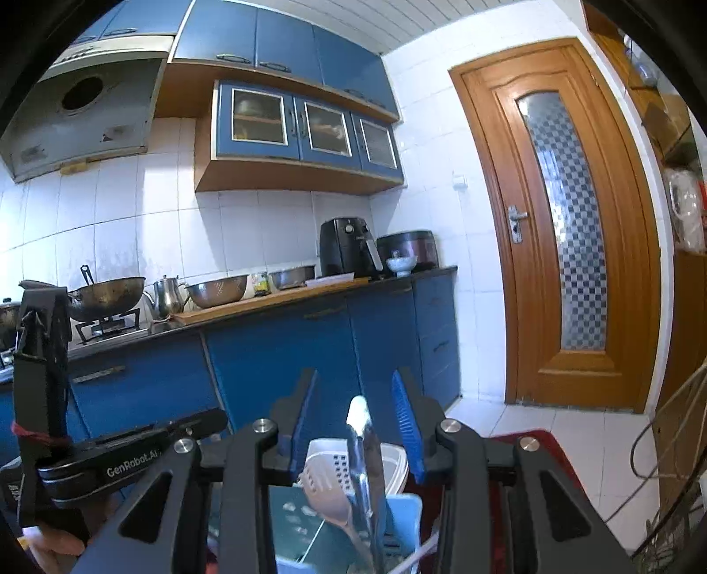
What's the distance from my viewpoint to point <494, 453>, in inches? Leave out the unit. 2.6
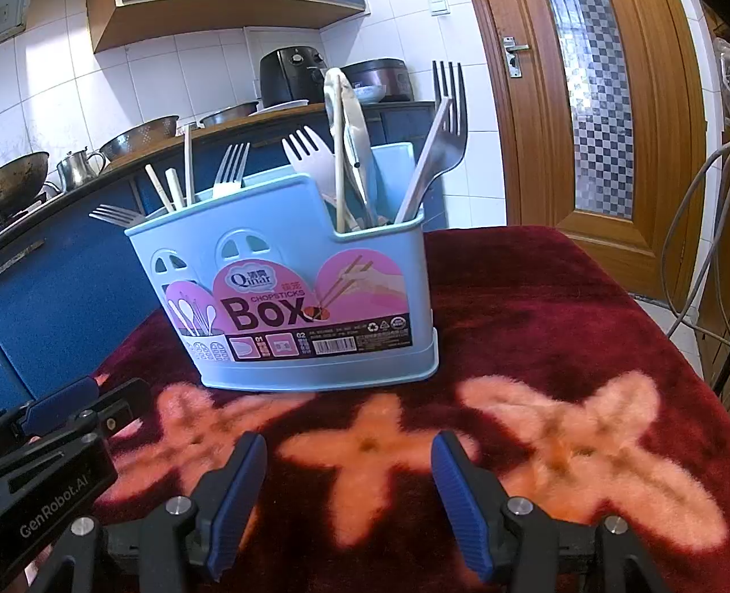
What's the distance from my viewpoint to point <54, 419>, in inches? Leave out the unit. 4.9
